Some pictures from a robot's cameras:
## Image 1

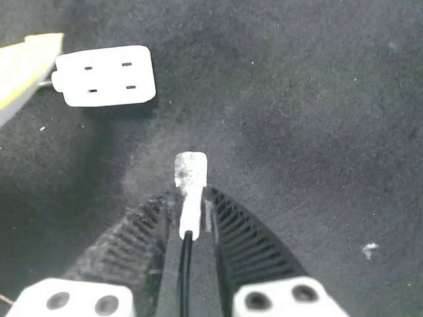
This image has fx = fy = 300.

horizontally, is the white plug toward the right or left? Left
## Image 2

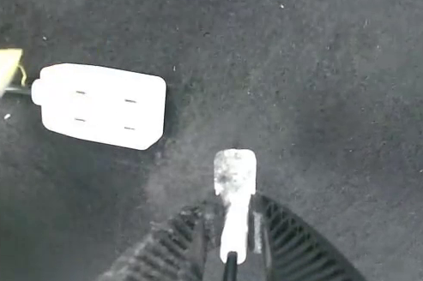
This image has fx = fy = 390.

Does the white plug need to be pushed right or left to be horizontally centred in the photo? Right
